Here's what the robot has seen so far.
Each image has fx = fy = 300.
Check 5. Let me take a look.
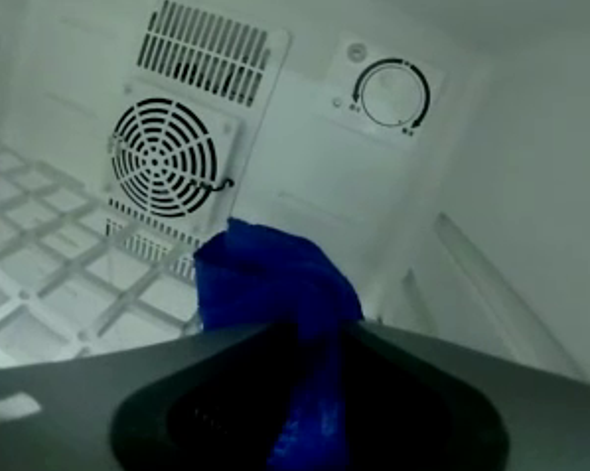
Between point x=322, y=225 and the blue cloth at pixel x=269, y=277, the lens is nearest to the blue cloth at pixel x=269, y=277.
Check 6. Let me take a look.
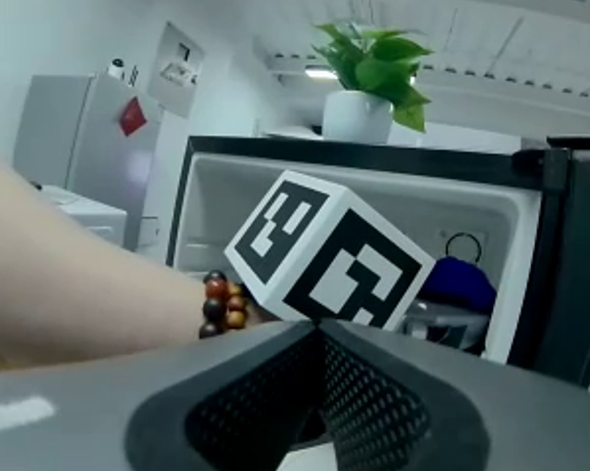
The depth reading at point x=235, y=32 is two thousand three hundred eighty-nine millimetres.
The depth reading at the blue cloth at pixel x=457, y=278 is two hundred thirty-eight millimetres.
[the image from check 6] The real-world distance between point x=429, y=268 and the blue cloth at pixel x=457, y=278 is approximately one hundred eighteen millimetres.
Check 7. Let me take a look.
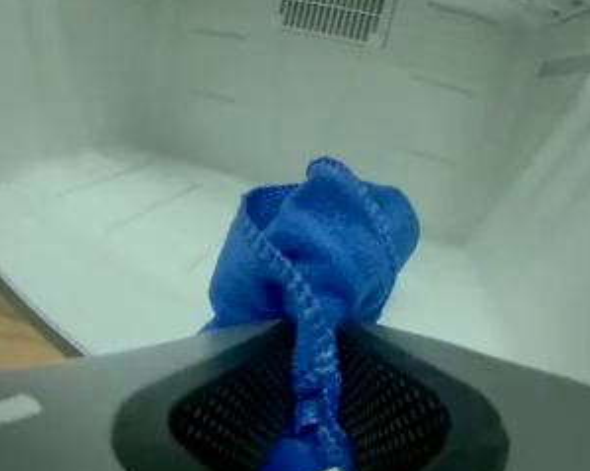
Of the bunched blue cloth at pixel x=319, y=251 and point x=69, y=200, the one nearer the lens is the bunched blue cloth at pixel x=319, y=251.
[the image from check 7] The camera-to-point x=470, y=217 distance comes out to two hundred twenty-nine millimetres.
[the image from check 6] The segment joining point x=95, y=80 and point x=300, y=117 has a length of two thousand nine hundred thirty-two millimetres.
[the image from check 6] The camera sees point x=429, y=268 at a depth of one hundred forty-six millimetres.
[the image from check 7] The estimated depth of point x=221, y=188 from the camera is two hundred sixty-four millimetres.
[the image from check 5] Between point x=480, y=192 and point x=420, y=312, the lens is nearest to point x=480, y=192.
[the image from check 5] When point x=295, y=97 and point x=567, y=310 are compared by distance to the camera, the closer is point x=567, y=310.
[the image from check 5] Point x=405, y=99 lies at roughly one hundred fifty-five millimetres from the camera.
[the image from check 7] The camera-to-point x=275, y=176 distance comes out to two hundred eighty-two millimetres.
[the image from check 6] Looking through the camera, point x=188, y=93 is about two thousand one hundred forty-eight millimetres away.
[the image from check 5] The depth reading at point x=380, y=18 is one hundred thirty-five millimetres.
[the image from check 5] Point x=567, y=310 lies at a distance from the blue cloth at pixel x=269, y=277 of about one hundred five millimetres.
